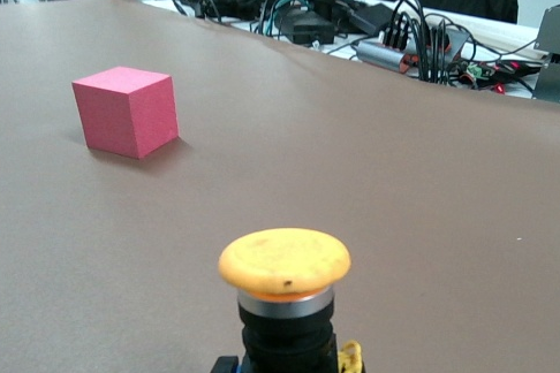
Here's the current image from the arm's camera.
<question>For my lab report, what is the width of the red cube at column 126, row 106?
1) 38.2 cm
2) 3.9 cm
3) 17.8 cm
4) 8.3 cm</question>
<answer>4</answer>
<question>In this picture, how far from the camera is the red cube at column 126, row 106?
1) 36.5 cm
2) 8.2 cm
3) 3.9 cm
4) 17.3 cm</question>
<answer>1</answer>
